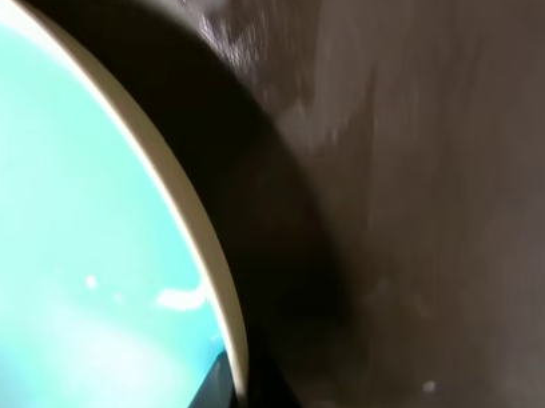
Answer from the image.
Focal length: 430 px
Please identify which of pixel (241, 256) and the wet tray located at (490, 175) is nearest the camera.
the wet tray located at (490, 175)

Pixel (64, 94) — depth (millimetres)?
about 90 mm

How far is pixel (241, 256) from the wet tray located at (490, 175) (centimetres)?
about 5.0 cm

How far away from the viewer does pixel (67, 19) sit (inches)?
about 3.5 in

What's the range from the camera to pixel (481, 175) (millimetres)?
about 74 mm

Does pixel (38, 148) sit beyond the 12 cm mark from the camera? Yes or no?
no

